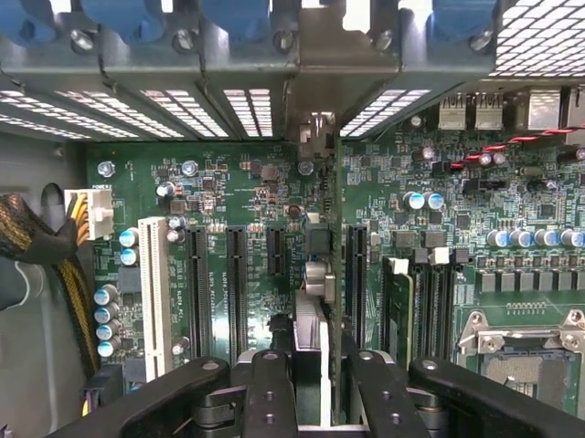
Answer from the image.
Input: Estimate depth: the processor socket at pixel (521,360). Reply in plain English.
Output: Seen from the camera, the processor socket at pixel (521,360) lies at a depth of 19.5 cm.
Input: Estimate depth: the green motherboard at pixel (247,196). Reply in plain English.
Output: Seen from the camera, the green motherboard at pixel (247,196) lies at a depth of 18.4 cm.
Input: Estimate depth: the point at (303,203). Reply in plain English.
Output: Seen from the camera, the point at (303,203) lies at a depth of 18.5 cm.
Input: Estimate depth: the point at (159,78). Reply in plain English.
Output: Seen from the camera, the point at (159,78) lies at a depth of 7.9 cm.
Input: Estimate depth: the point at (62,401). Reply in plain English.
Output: Seen from the camera, the point at (62,401) lies at a depth of 16.8 cm.
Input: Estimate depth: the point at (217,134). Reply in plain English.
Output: Seen from the camera, the point at (217,134) lies at a depth of 16.0 cm.
